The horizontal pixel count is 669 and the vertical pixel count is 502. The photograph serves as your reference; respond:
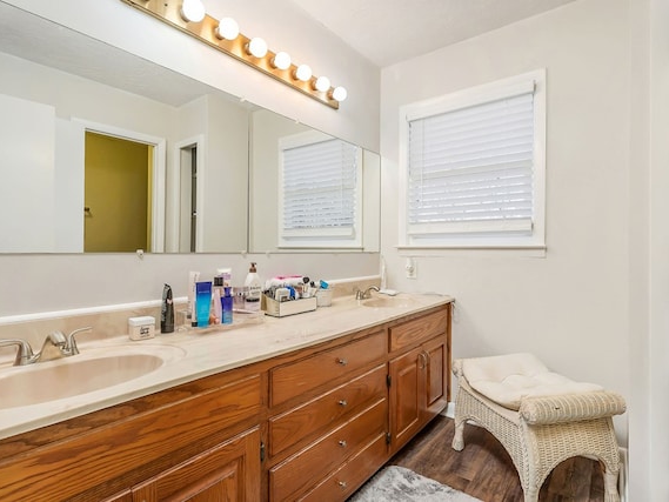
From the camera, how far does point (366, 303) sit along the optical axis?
2192 mm

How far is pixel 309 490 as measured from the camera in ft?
4.15

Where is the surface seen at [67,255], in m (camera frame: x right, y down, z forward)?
(-0.89, 0.02, 1.23)

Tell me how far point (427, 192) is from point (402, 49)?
0.97 metres

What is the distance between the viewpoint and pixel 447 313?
2275 millimetres

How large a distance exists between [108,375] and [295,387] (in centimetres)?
57

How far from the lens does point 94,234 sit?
1.30 meters

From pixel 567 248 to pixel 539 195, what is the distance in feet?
1.10

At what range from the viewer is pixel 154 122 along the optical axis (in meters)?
1.46

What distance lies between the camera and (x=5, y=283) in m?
1.11

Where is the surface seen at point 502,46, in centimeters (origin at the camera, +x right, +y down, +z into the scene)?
(103, -125, 214)

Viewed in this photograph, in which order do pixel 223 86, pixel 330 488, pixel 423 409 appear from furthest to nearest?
pixel 423 409 → pixel 223 86 → pixel 330 488

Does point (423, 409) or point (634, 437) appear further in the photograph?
point (423, 409)

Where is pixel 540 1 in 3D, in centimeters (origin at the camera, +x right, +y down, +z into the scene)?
(113, -137, 191)

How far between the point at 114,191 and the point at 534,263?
2.10 m

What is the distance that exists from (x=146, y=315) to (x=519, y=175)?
2.07 m

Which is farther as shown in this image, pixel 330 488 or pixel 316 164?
pixel 316 164

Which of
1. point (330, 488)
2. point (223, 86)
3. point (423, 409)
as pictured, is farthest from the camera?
point (423, 409)

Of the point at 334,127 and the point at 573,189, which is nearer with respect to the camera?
the point at 573,189

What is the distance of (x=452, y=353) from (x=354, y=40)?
213cm

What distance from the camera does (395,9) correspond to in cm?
200

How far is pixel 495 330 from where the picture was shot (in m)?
2.16

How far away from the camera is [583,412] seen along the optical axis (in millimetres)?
1369
